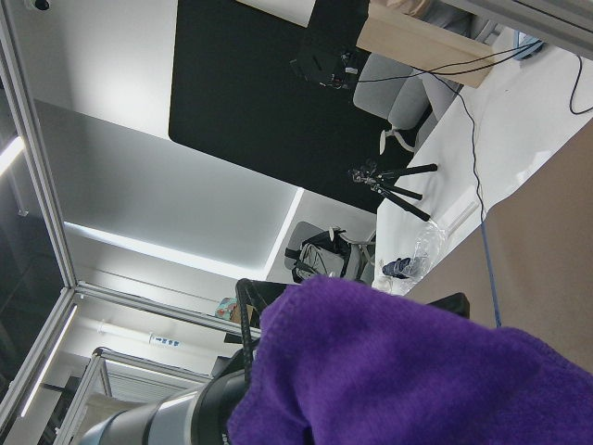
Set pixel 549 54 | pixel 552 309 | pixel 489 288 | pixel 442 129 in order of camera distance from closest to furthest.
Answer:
pixel 552 309
pixel 489 288
pixel 549 54
pixel 442 129

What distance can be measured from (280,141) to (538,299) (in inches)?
102.63

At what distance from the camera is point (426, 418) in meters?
0.14

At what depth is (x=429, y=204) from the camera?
140.3 cm

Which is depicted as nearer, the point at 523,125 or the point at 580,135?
the point at 580,135

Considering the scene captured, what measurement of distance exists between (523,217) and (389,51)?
72.6 centimetres

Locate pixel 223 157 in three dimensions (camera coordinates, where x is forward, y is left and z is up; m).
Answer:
(3.325, 0.573, 0.497)

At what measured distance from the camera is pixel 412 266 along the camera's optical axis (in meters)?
1.28

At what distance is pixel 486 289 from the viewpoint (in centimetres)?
79.9

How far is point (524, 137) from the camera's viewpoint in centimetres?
99.6

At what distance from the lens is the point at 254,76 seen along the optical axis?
2.78 meters

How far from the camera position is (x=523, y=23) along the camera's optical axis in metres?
0.54

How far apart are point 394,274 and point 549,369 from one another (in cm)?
132.9

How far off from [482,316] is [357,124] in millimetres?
2280

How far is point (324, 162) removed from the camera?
10.478 feet

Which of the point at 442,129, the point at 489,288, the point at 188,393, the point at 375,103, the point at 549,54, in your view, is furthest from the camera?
the point at 375,103

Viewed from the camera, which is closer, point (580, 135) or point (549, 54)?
point (580, 135)

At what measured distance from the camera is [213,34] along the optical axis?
2.61 m

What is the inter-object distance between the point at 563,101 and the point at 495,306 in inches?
18.69

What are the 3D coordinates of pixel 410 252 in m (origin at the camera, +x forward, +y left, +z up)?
(1.432, -0.376, -0.105)

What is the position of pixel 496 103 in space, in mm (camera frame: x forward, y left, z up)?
(1171, -543, 322)

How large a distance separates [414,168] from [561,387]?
1332 millimetres

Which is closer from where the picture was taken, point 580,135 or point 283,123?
point 580,135
